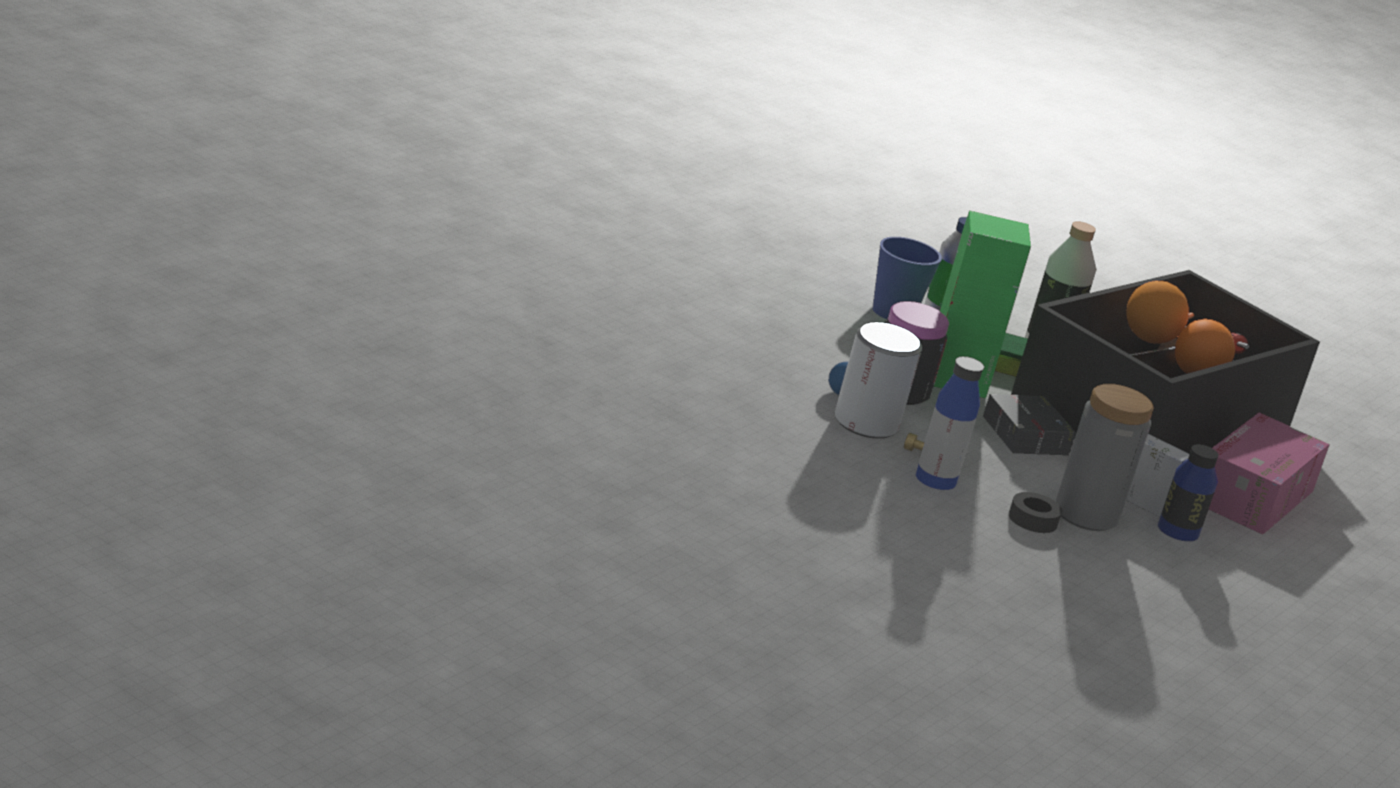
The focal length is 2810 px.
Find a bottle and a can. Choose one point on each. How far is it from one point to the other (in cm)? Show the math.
Bottle: pixel (951, 427), depth ≈ 300.4 cm
Can: pixel (878, 380), depth ≈ 307.7 cm
Offset across the image ≈ 8.9 cm
Depth offset = 307.7 - 300.4 = 7.3 cm
Distance = √(offset across the image² + depth offset²) = √(8.9² + 7.3²) = 11.5 cm
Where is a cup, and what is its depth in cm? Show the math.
Position in the image: (903, 272)
Edges: (876, 275), (930, 282)
Span in pixels = √((930 - 876)² + (282 - 275)²) = 54 px
Real span ≈ 6.6 cm
Depth = focal length · real span / span in pixels = 2810 · 6.6 / 54 = 343.4 cm
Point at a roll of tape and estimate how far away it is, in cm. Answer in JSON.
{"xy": [1035, 512], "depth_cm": 299.6}
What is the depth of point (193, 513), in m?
2.650
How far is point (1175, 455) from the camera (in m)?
3.071
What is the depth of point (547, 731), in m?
2.454
